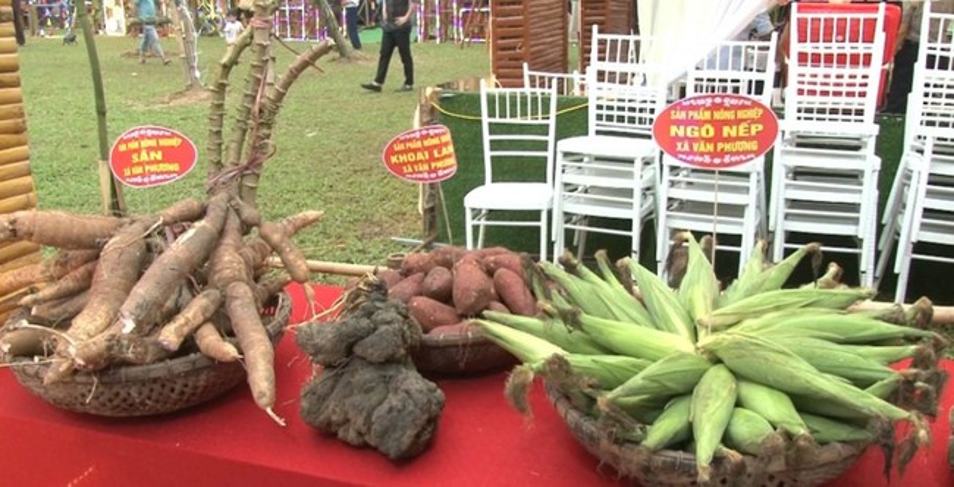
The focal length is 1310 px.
Operator: 1 ft wide hole, the taro tuber pass or not
Write 1 for yes and 0 for no.
Robot: 1
Operator: 0.1 ft wide hole, the green corn ear at column 793, row 374 pass or not
Write 1 for yes and 0 for no.
Robot: 0
Operator: Can you estimate how long the green corn ear at column 793, row 374 is (feet)?
Robot: It measures roughly 1.0 ft.
Operator: Need depth of the green corn ear at column 793, row 374 from the camera. In feet, please.
Robot: About 5.7 ft.
Operator: Guess how far the basket of sweet potato at column 458, row 302 is from the lens. In feet, please.
Robot: That's 7.0 ft.
Operator: Distance of the basket of cassava at column 147, row 379 from the lens (feet)?
Robot: Estimated at 6.6 ft.
